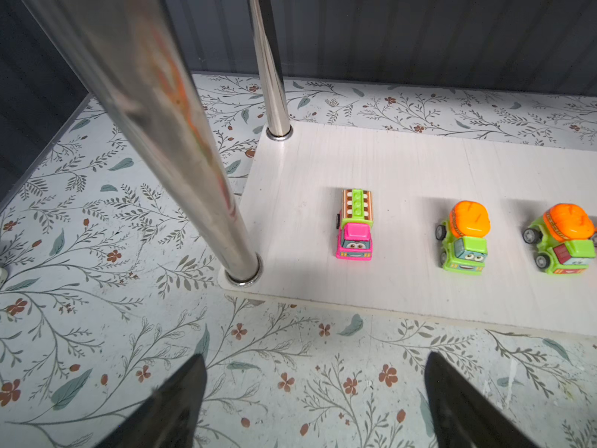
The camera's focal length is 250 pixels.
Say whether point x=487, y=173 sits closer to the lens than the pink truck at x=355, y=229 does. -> No
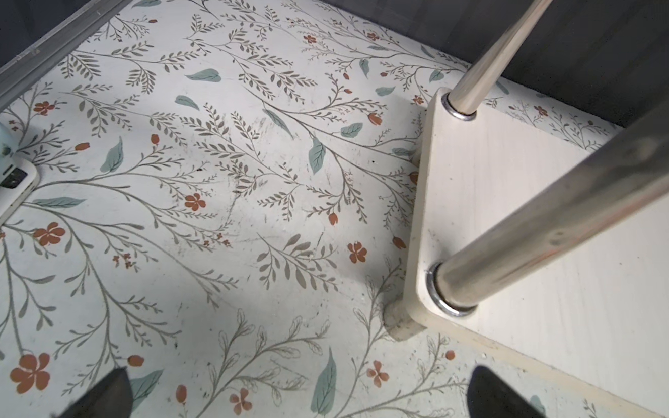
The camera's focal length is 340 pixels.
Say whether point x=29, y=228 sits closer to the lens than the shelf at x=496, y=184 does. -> Yes
